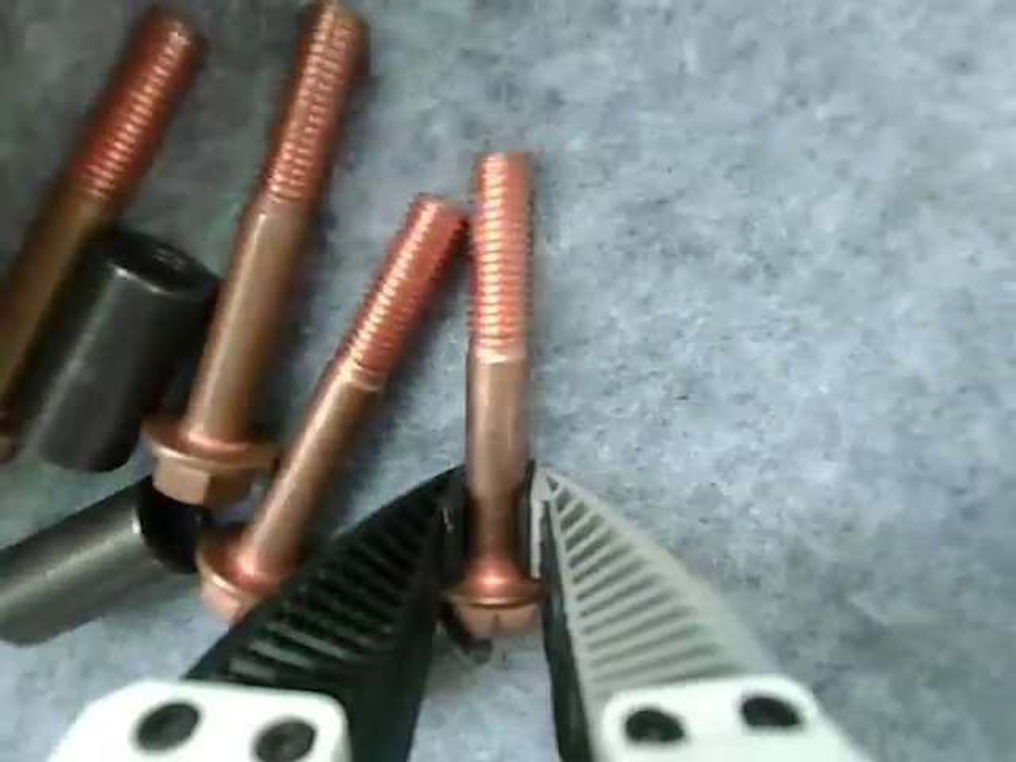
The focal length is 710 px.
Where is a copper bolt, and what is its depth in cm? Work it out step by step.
Pixel: (210, 459)
Edges: (186, 503), (365, 49)
Size in pixels = sqrt((365 - 186)**2 + (503 - 49)**2) = 488 px
True size ~ 7.5 cm
Depth = focal length * true size / size in pixels = 710 * 7.5 / 488 = 10.9 cm
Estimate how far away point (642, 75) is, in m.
0.107
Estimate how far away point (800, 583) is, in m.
0.129
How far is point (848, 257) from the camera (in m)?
0.113
